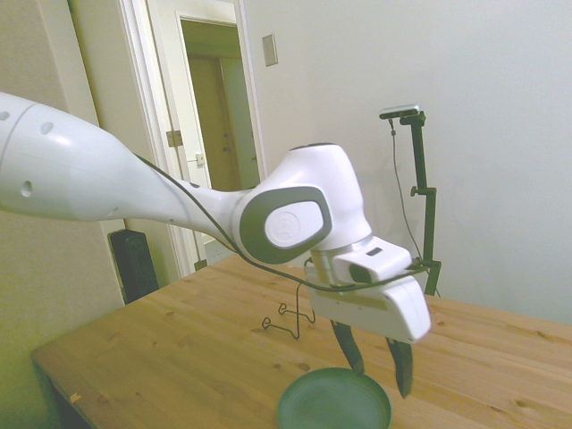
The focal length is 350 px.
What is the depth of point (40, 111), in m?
0.312
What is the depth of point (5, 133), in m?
0.295
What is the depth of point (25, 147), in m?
0.293
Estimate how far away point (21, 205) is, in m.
0.310
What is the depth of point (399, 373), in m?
0.448
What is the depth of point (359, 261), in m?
0.414
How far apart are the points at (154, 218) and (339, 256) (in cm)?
24.0
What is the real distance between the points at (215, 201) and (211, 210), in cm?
1.4
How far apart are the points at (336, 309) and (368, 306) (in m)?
0.072
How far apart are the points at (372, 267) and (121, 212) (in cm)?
29.0
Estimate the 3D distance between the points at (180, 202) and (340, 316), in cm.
27.4
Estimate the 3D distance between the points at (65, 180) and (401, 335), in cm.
38.7
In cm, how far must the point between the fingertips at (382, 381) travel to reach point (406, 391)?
4.9
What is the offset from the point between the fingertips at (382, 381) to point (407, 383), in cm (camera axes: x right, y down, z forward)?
2.0, -1.8, -4.5
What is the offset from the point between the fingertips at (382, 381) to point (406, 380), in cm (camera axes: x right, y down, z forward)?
1.7, -2.4, -4.9
